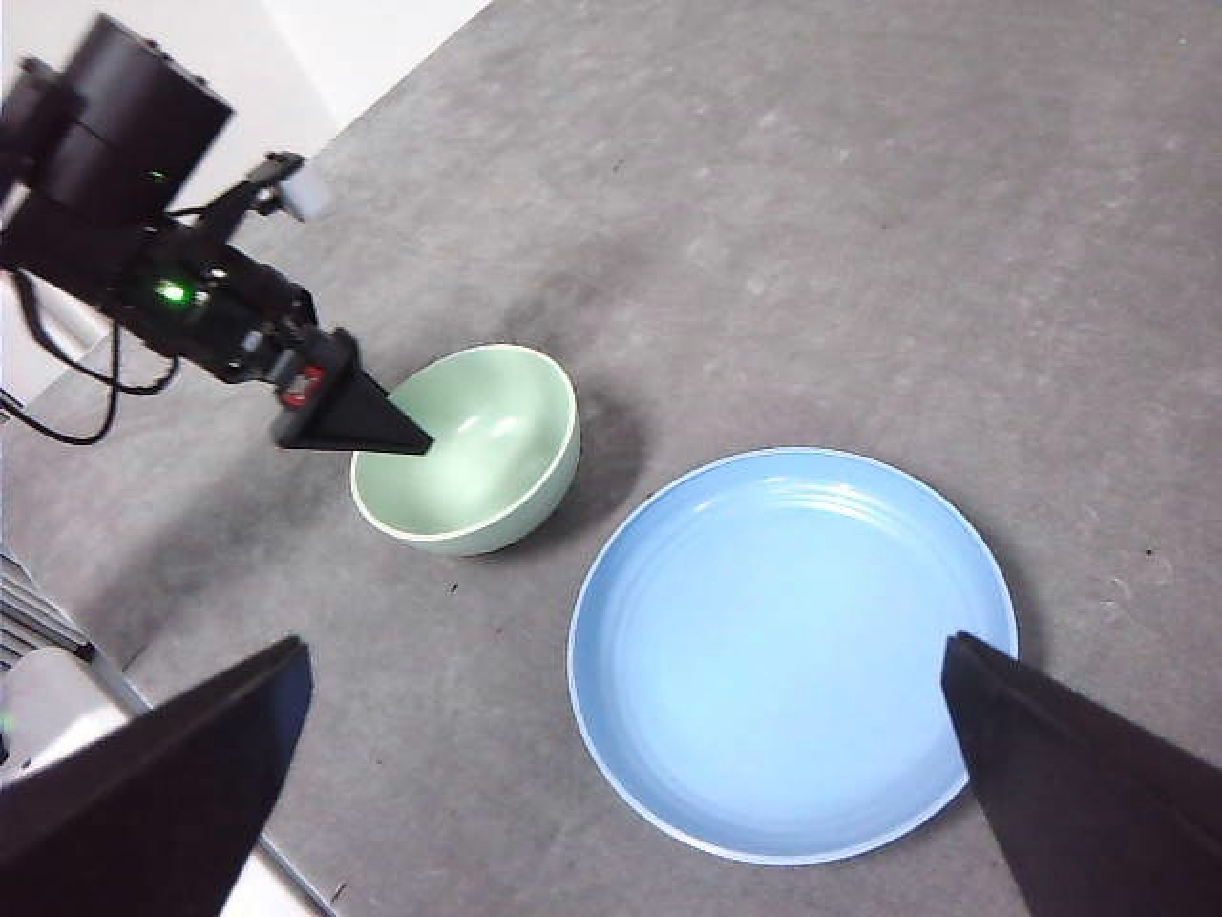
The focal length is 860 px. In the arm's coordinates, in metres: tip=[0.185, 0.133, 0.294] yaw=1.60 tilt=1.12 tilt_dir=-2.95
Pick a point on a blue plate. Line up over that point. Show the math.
Blue plate: at (766, 616)
Going straight down, the gripper lands: below the picture
Offset right in the picture: about -0.016 m
Offset up in the picture: about 0.159 m
Picture right, in the arm's axes = (cos(yaw), sin(yaw)) = (cos(1.60), sin(1.60)) = (-0.029, 1.000)
Picture up, in the arm's axes = (-sin(yaw), cos(yaw)) = (-1.000, -0.029)
Move = offset right * picture right + offset up * picture up = -0.016 * (-0.029, 1.000) + 0.159 * (-1.000, -0.029) = (-0.159, -0.021) m
Goal = tip + move = (0.185, 0.133) + (-0.159, -0.021) = (0.026, 0.112) m
Length of the move = sqrt((-0.159)^2 + (-0.021)^2) = 0.160 m
Lined up already (within 0.02 m)? 0.160 >= 0.02, so no
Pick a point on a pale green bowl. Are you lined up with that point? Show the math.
Pale green bowl: at (493, 405)
Going straight down, the gripper lands: below the picture
Offset right in the picture: about -0.168 m
Offset up in the picture: about 0.323 m
Picture right, in the arm's axes = (cos(yaw), sin(yaw)) = (cos(1.60), sin(1.60)) = (-0.029, 1.000)
Picture up, in the arm's axes = (-sin(yaw), cos(yaw)) = (-1.000, -0.029)
Move = offset right * picture right + offset up * picture up = -0.168 * (-0.029, 1.000) + 0.323 * (-1.000, -0.029) = (-0.318, -0.177) m
Goal = tip + move = (0.185, 0.133) + (-0.318, -0.177) = (-0.133, -0.044) m
Length of the move = sqrt((-0.318)^2 + (-0.177)^2) = 0.364 m
Lined up (within 0.02 m)? 0.364 >= 0.02, so no
